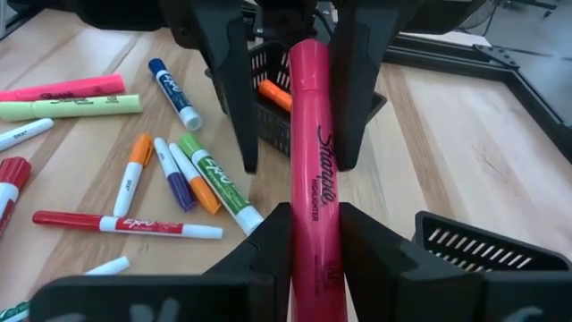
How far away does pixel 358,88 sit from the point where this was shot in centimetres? 10.3
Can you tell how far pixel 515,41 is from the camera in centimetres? 288.2
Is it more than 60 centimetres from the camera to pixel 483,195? no
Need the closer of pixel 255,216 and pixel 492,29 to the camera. pixel 255,216
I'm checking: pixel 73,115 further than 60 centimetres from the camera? no
